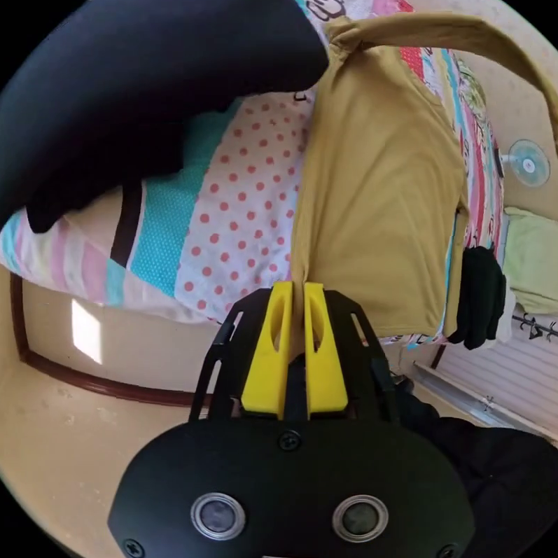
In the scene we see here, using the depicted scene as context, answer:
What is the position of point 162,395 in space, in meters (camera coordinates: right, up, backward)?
(-0.577, -0.546, -0.769)

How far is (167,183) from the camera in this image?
144 mm

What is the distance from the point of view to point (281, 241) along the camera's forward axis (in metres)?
0.199

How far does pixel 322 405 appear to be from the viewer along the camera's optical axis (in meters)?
0.059

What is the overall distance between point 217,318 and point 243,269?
0.180 ft

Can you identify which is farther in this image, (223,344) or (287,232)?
(287,232)

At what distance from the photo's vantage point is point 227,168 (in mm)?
161

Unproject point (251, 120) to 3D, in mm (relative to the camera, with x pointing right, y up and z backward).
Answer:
(-30, 154, -157)

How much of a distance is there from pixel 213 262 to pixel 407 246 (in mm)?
274

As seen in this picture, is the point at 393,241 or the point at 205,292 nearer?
the point at 205,292

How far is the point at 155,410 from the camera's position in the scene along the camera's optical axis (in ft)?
2.235

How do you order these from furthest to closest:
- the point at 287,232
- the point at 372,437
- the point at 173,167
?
the point at 287,232 → the point at 173,167 → the point at 372,437

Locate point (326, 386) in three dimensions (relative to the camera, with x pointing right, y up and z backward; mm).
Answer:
(17, -39, -64)

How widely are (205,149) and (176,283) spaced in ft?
0.395

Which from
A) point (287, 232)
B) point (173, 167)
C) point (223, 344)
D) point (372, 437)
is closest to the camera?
point (372, 437)

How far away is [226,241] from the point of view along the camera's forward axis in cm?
17.5

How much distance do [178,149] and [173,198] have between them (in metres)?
0.043

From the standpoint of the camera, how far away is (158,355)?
0.758 meters

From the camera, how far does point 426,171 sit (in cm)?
25.9

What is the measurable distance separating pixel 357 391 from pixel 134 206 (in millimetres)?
195

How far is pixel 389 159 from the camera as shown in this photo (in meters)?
0.224

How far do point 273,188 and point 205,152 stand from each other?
7.3cm
